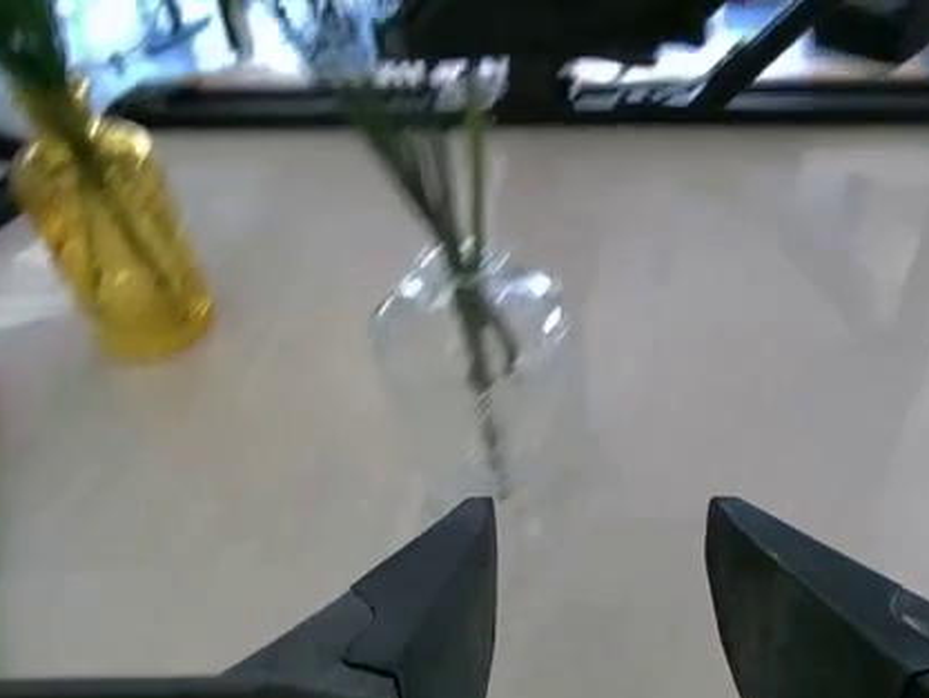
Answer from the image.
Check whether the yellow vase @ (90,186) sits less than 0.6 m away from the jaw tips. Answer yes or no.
Yes

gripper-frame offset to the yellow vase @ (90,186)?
0.213 m left, 0.039 m up and 0.242 m forward

